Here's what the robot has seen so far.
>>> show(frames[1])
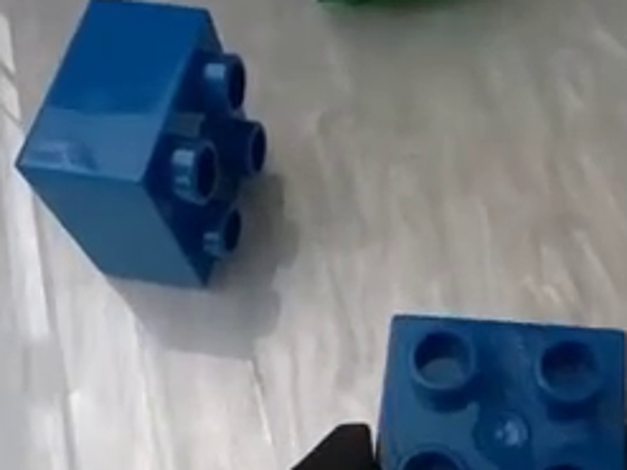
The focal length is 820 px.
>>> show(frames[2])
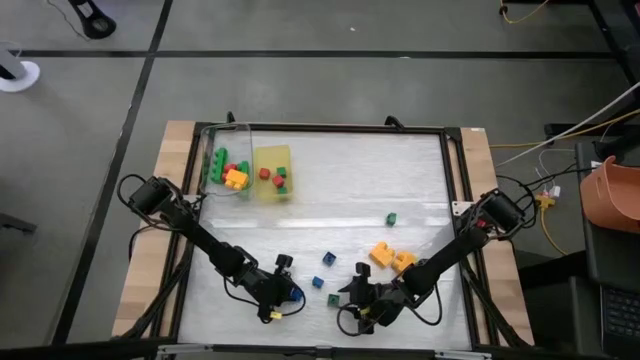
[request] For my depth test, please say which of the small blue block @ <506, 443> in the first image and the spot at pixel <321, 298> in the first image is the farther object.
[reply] spot at pixel <321, 298> in the first image
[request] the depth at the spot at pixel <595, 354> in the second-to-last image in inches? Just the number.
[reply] 3.9
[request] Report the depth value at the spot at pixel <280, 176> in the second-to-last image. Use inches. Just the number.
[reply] 6.0
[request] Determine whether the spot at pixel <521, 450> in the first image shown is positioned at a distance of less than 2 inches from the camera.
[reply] no
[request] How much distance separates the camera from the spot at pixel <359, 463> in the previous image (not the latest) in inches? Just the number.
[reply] 3.6
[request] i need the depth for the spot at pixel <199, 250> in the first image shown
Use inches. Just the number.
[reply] 5.3
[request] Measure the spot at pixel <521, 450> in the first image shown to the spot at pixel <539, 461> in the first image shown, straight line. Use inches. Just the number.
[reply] 0.1
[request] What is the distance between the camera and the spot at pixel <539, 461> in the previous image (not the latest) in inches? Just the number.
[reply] 3.8
